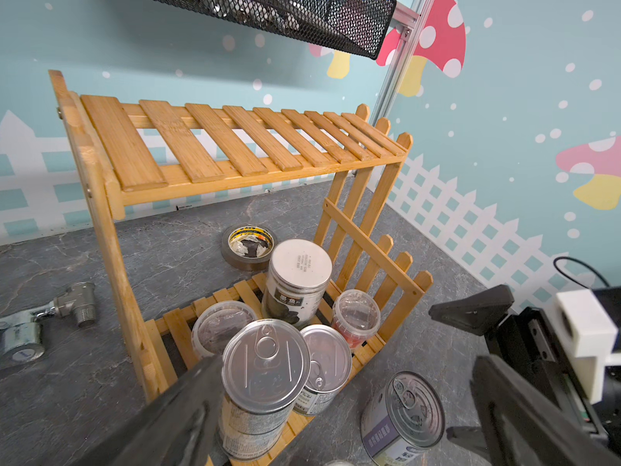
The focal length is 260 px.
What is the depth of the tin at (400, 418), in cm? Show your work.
Physical size ≈ 10.7 cm
Edges: (362, 443), (438, 395)
Size in pixels = √((438 − 362)² + (443 − 395)²) = 90 px
Distance from the camera = focal length × physical size / size in pixels = 260 × 10.7 / 90 = 30.9 cm
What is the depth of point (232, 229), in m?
0.492
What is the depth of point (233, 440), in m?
0.235
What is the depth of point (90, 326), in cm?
31.9
